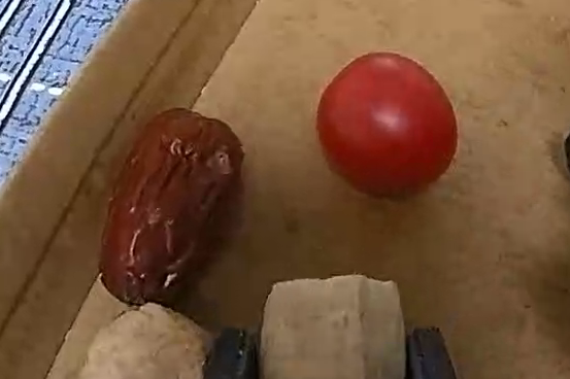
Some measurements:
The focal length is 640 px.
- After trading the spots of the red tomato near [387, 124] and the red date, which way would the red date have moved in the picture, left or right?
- right
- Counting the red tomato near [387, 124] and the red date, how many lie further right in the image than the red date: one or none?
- one
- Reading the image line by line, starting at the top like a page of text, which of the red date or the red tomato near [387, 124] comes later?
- the red date
